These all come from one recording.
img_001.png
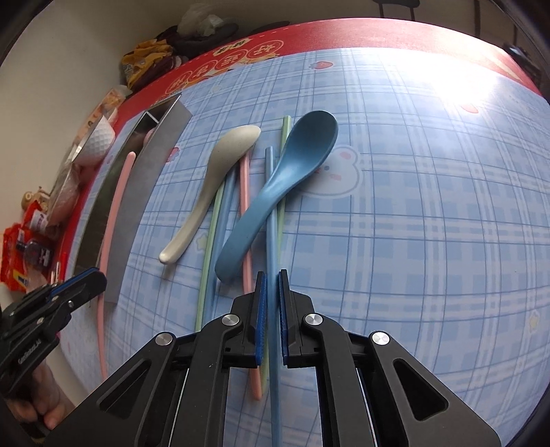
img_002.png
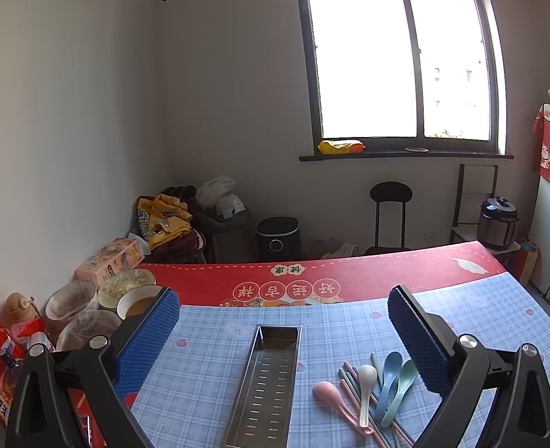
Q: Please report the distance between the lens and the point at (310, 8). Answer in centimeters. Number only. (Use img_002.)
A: 110.6
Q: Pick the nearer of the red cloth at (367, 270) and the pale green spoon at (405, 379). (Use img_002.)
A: pale green spoon
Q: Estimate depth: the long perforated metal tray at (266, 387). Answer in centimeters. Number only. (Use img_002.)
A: 40.9
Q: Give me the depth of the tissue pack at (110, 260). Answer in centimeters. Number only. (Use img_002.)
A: 72.8
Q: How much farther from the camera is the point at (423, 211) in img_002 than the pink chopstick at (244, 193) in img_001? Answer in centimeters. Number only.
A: 126.9
